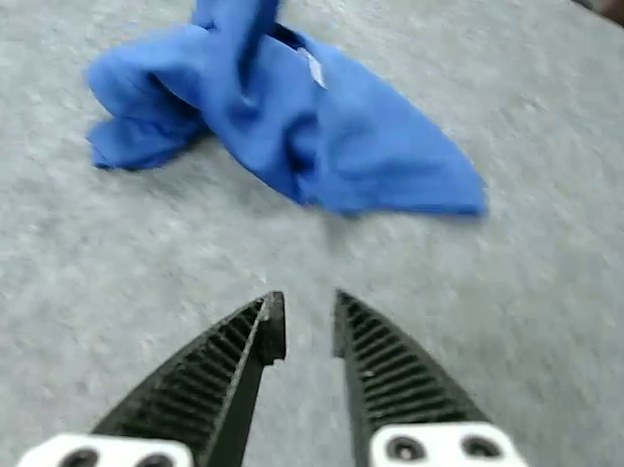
(1) What's the z-distance of point (381,51) from the camera (millimetres)? No need to be exact. Leave out the unit.
Solution: 354
(2) Is point (458,428) less than 40 mm from the camera? Reply YES or NO.
Solution: NO
(3) Please report the distance between the lens and point (110,147). Report lengths in millimetres. No need to be exact. Leave out the unit.
Solution: 305
(4) How far would I have to move to get from point (381,51) to point (102,286) in a straight line (millimetres)? No need to be exact. Leave out the unit.
Solution: 263
